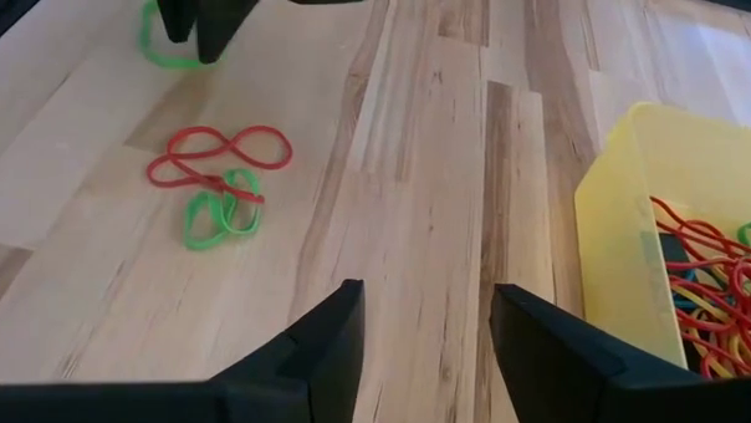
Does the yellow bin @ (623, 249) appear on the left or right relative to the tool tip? Right.
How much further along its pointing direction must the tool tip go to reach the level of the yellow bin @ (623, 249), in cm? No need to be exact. 8 cm.
